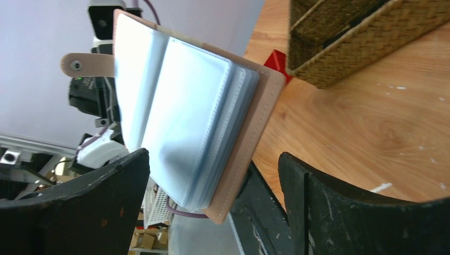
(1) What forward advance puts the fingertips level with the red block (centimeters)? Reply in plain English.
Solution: 30.1 cm forward.
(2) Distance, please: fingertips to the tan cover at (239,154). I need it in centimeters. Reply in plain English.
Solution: 2.7 cm.
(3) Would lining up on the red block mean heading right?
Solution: Yes
